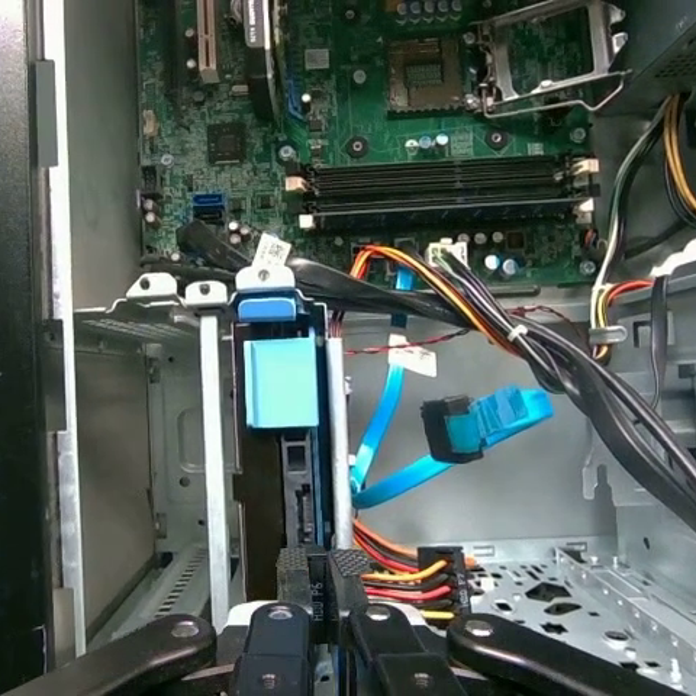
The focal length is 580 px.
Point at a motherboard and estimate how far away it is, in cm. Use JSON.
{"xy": [332, 126], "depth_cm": 31.4}
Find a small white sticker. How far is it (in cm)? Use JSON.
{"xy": [416, 358], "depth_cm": 26.4}
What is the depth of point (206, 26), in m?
0.31
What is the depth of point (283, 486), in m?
0.17
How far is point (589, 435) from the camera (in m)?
0.26
